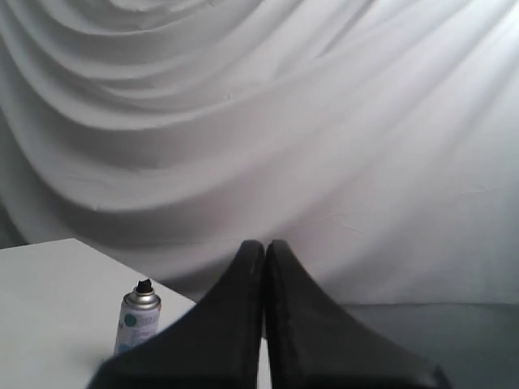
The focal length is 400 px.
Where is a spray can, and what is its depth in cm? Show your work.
Position in the image: (138, 326)
Endpoints: (120, 315), (158, 321)
Size in the image = √((158 − 120)² + (321 − 315)²) = 38 px
Physical size ≈ 5.5 cm
Depth = focal length × physical size / size in the image = 400 × 5.5 / 38 = 57.9 cm
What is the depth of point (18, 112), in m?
1.527
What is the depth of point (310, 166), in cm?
97.1
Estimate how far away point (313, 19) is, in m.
0.941
